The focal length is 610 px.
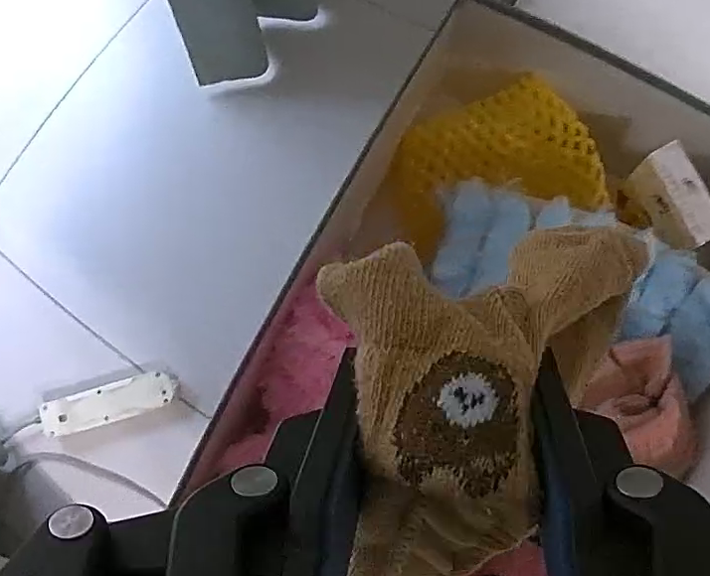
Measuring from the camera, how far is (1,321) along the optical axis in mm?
898

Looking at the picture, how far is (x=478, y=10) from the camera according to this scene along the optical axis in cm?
26.8

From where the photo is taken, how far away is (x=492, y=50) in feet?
0.935

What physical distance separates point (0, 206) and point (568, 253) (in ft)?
3.513

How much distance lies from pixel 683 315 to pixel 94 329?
84.6 centimetres

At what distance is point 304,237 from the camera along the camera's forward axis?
916mm

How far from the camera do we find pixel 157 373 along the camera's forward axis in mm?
855

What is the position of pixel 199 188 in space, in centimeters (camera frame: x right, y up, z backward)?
(-24.8, 15.1, -94.1)

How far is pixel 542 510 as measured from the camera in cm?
9.1

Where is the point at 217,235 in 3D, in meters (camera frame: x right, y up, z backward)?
(-0.211, 0.076, -0.922)

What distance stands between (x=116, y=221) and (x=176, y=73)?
0.279 m

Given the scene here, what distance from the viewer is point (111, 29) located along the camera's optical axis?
3.363ft

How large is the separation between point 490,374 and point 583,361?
0.138 ft

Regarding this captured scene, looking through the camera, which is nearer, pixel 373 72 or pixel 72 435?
pixel 72 435

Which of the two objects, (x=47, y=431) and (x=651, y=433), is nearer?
(x=651, y=433)

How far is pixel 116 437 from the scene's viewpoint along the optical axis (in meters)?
0.851

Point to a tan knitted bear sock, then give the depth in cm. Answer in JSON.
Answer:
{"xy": [473, 374], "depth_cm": 9.6}
